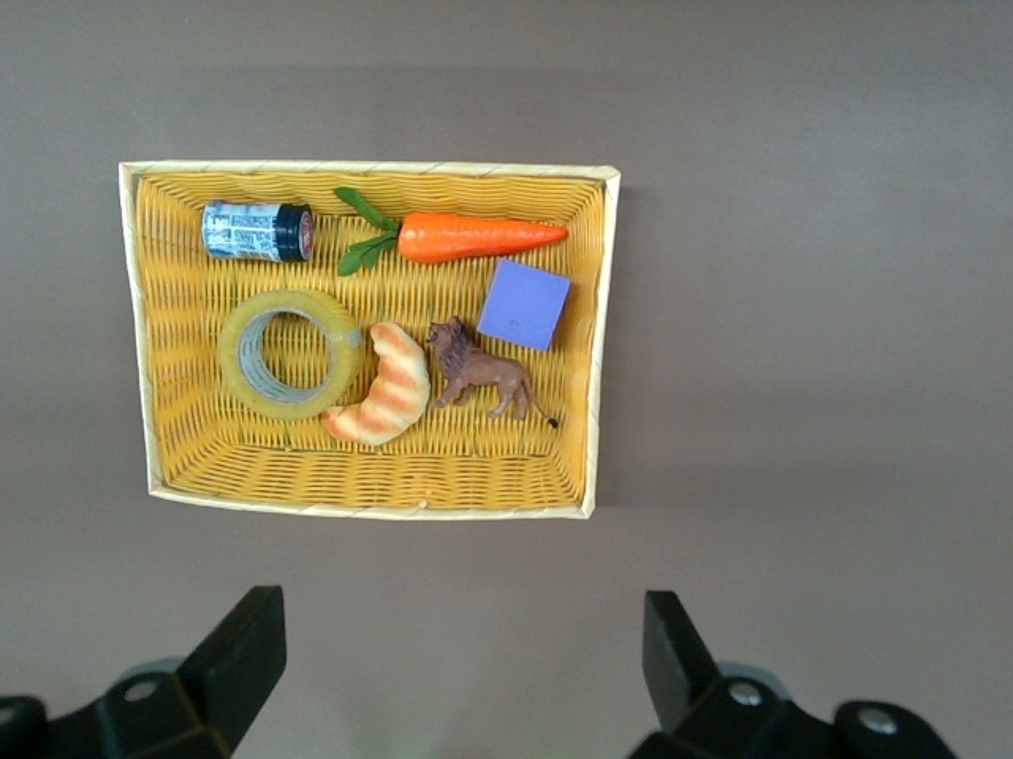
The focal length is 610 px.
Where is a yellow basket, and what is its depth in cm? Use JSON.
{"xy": [462, 465], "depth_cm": 57.2}
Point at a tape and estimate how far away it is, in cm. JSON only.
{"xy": [247, 375], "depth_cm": 52.2}
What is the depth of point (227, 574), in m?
0.613
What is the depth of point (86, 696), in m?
0.640
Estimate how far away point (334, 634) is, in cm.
62.7
